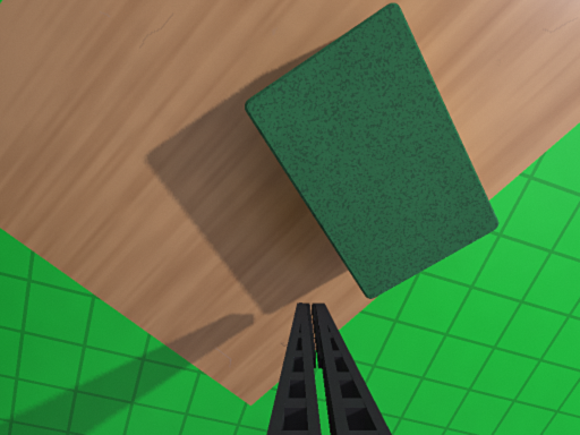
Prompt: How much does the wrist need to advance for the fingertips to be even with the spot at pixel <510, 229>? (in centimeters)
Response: Approx. 2.8 centimeters.

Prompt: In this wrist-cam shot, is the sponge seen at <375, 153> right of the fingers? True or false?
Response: True.

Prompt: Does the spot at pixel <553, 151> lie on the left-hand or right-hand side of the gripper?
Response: My answer: right.

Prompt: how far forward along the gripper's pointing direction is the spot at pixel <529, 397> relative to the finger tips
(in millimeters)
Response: Estimated 28 millimeters.

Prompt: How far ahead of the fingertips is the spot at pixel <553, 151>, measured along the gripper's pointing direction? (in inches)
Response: 1.1 inches ahead.

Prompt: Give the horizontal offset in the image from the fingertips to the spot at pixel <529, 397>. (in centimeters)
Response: Around 13.5 centimeters right.

